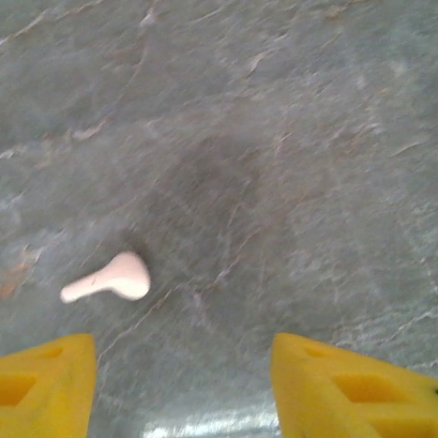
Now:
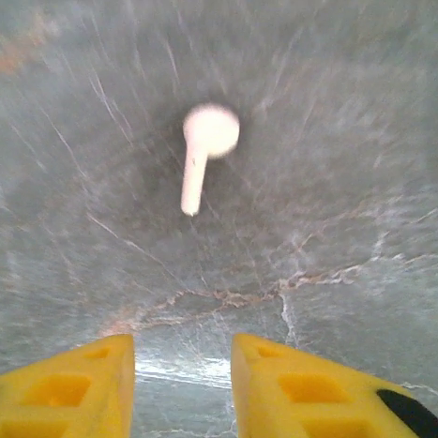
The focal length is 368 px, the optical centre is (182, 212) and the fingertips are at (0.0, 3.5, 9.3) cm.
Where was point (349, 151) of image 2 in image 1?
[307, 295]
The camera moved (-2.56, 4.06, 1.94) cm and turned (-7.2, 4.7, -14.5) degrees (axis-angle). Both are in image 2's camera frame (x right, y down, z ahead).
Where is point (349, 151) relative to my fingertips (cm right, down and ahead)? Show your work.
Match in image 1: (307, 295)
Lens distortion: small
With the camera's turn undone = (307, 295) rotated by (7.2, -4.7, 14.5) degrees = (254, 270)
Parallax in y = 270 - 151 = 119 px
Pixels from centre = 270 - 212 = 58 px
Depth = (focal length * move down - pixels from centre * move ahead) / parallax = (368 * 4.06 - 58 * 1.94) / 119 = (1494.08 - 112.52) / 119 = 1381.56 / 119 = 11.6 cm
Right of the camera = (x - centre x) * depth / focal length = (349 - 182) * 11.6 / 368 = 5.3 cm
Down from the camera = (y - centre y) * depth / focal length = (151 - 212) * 11.6 / 368 = -1.9 cm
From the fingertips = (right, down, depth) - fingertips = (5.3, -1.9, 11.6) - (0.0, 3.5, 9.3) = (5.3, -5.4, 2.3) cm
Between the fingers? no
